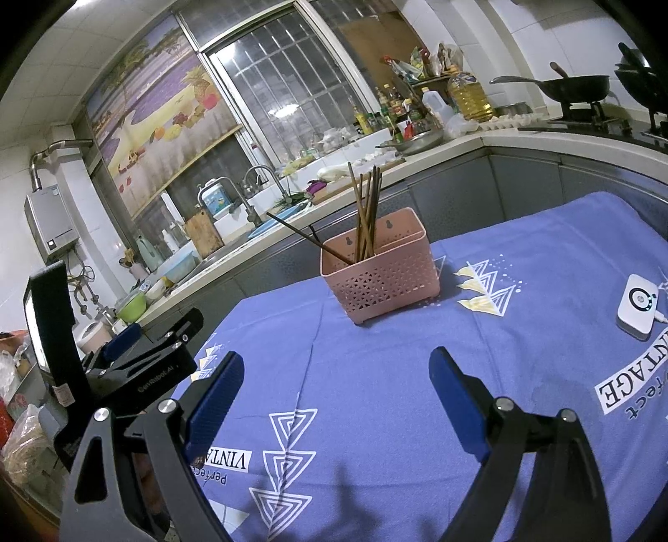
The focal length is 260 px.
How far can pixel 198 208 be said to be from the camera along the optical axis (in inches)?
56.46

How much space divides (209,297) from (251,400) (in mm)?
770

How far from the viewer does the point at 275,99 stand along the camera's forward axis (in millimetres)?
1265

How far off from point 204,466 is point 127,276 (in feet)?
5.829

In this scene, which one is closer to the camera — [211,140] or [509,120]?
[509,120]

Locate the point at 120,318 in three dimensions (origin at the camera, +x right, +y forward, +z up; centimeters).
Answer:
(-123.1, 106.6, -18.9)

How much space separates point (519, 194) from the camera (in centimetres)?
70.4

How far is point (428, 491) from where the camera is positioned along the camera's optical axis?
168 mm

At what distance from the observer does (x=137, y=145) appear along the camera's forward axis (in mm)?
1142

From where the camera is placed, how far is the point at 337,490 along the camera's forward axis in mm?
207

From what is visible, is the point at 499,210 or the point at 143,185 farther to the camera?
the point at 143,185

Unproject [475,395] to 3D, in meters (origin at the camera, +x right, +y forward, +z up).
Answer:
(0.047, 0.072, -0.037)

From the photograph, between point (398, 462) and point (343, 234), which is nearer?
point (398, 462)

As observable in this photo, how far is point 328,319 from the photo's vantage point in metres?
0.459

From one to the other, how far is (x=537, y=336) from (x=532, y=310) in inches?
1.66

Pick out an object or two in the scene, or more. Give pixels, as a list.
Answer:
- whole white puck [636, 305]

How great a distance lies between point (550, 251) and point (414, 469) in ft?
1.235

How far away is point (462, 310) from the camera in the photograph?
325mm
